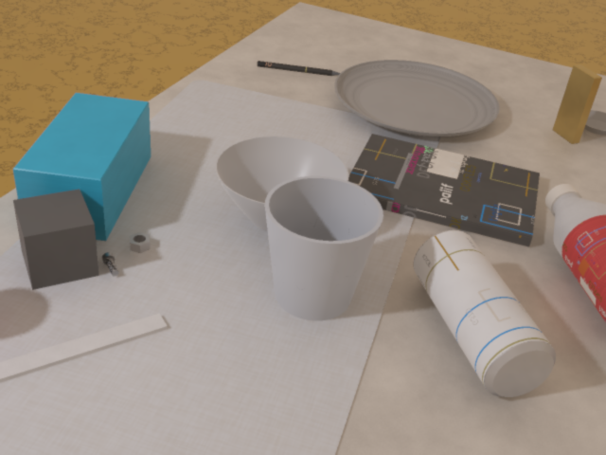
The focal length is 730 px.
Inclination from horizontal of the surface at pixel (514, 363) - 89°
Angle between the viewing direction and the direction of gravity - 54°
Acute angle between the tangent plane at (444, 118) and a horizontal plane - 0°
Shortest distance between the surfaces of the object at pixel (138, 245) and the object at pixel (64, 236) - 1.2 inches
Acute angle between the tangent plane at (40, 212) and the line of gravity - 90°
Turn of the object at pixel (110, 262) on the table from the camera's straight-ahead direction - 31°
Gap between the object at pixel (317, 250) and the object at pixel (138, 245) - 4.3 inches
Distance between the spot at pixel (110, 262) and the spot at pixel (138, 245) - 1.2 inches
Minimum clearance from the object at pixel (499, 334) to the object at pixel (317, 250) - 1.9 inches
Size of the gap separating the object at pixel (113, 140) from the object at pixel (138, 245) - 0.8 inches
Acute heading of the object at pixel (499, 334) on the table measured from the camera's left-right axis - 75°
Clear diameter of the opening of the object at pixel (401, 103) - 7.5 inches
